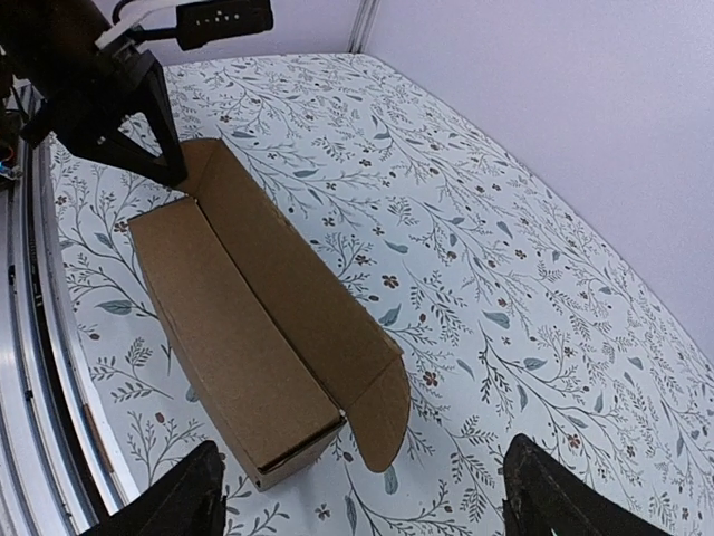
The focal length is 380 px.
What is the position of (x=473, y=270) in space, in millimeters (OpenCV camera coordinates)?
(128, 6, 413)

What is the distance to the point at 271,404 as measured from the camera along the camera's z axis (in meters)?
0.17

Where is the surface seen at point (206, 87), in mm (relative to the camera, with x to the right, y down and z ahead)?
(-245, -286, 535)

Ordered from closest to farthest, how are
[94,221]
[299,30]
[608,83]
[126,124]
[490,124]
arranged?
[94,221] → [126,124] → [608,83] → [490,124] → [299,30]

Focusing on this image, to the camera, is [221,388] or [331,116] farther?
[331,116]

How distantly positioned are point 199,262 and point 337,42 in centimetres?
81.3

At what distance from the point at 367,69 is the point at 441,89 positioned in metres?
0.16

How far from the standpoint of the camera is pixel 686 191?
42.7 centimetres

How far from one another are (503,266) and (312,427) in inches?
13.27

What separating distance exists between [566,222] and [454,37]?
0.42 metres

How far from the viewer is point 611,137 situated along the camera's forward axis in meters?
0.50

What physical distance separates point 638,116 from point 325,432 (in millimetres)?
619

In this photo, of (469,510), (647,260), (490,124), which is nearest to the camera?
(469,510)

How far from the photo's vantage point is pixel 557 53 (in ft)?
1.69

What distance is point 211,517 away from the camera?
3.11 inches

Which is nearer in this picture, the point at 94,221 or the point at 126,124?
the point at 94,221

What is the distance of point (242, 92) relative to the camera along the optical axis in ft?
1.81

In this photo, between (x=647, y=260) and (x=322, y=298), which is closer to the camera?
(x=322, y=298)

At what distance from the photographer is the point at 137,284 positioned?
0.29m

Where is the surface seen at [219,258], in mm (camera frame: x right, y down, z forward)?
(-84, -4, 218)

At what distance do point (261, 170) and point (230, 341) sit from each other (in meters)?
0.29

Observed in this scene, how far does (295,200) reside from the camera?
0.41 meters

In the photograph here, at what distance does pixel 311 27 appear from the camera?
0.74 m
